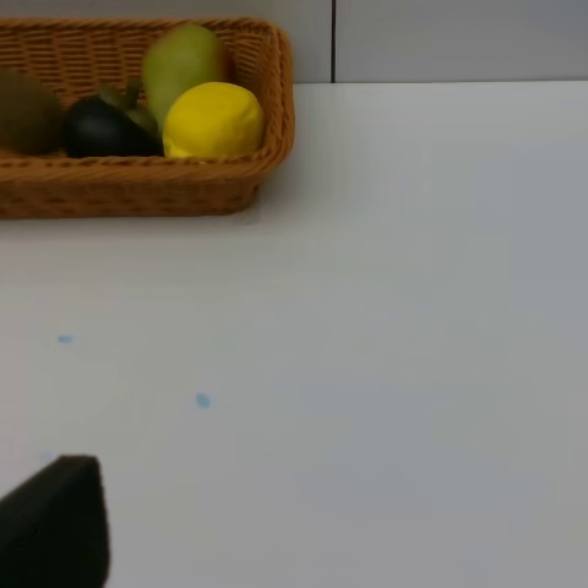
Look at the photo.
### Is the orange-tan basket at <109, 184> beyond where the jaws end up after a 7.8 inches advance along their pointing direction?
yes

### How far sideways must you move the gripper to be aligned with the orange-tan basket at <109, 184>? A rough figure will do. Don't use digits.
left six inches

